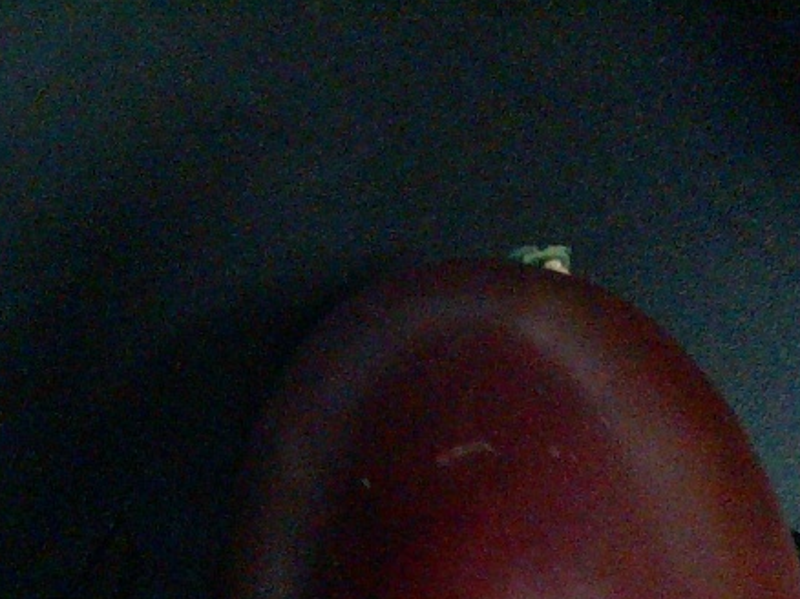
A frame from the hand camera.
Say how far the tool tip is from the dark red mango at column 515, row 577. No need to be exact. Distance is 0.04 metres.
